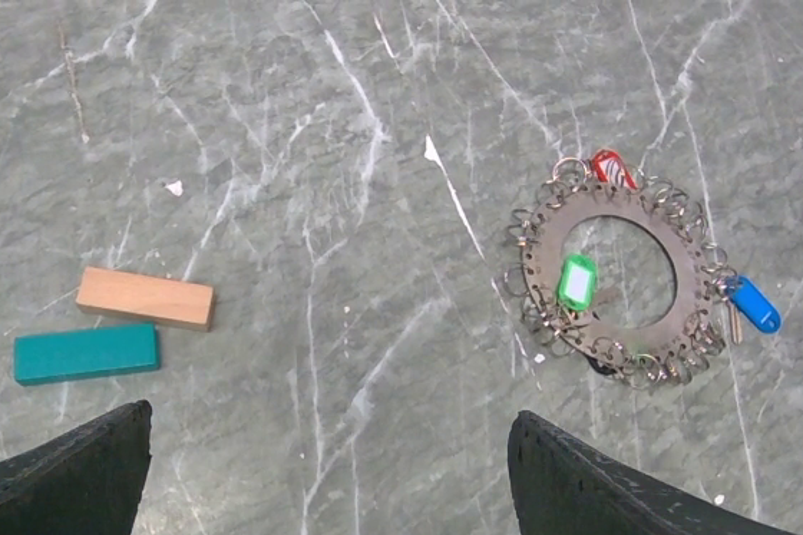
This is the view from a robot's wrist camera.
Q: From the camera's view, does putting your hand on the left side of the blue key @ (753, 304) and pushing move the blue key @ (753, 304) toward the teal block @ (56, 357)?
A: No.
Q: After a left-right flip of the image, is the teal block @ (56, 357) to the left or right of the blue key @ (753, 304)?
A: Right.
